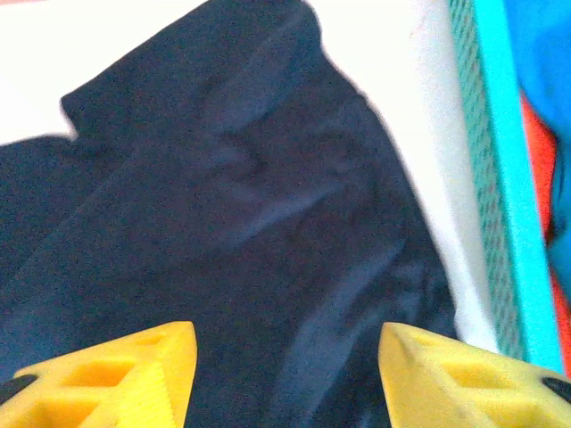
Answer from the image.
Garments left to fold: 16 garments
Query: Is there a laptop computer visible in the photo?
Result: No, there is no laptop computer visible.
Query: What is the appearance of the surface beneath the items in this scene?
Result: The surface is plain and white.
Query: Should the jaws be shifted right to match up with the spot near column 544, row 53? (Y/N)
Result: Y
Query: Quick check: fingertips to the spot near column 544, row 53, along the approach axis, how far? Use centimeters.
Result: 11.6 centimeters
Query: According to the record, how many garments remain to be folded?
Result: 16 garments
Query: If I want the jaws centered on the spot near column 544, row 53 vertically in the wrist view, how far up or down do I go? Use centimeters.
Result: Up 6.6 centimeters
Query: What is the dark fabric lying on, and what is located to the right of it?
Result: The dark fabric is lying on a white surface, with a teal-edged container to its right.
